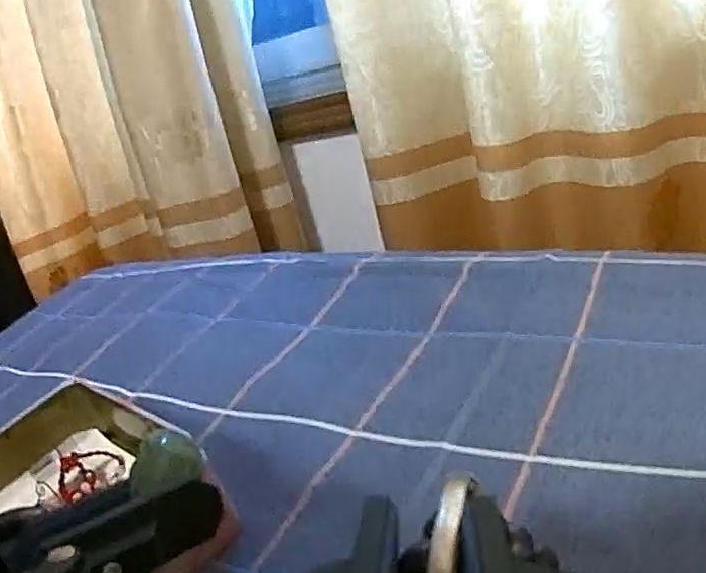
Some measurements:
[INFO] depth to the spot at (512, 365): 31.1 cm
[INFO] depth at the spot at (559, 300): 35.3 cm
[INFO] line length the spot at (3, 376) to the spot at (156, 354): 19.1 cm
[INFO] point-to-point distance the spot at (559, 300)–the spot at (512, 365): 6.7 cm
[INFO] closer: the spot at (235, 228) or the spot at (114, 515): the spot at (114, 515)
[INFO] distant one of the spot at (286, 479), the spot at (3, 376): the spot at (3, 376)
